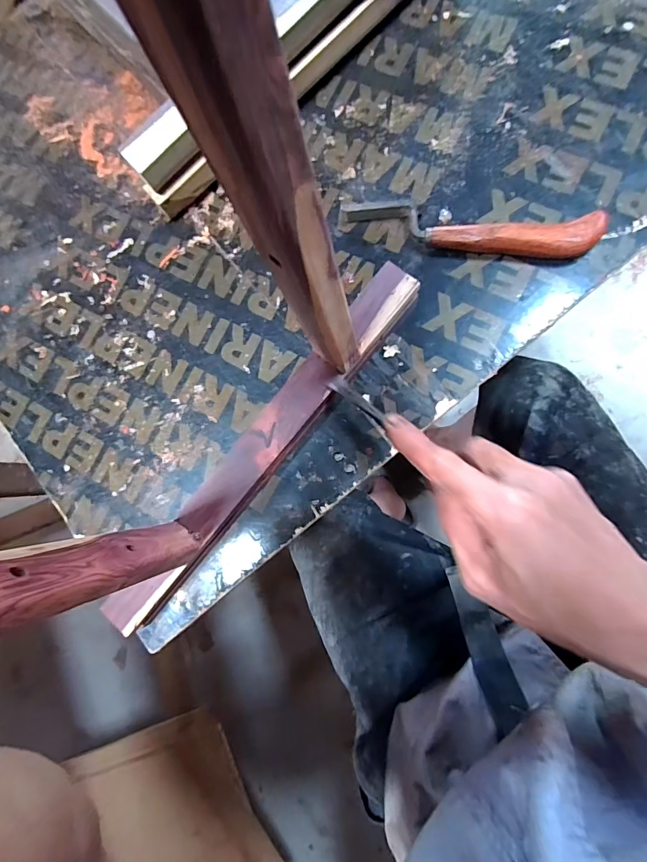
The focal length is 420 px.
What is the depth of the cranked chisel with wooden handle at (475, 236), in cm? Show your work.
Endpoints: (344, 219), (606, 232)
Actual span ≈ 19.8 cm
Span in the image = √((606 − 344)² + (232 − 219)²) = 262 px
Depth = focal length × actual span / span in the image = 420 × 19.8 / 262 = 31.7 cm
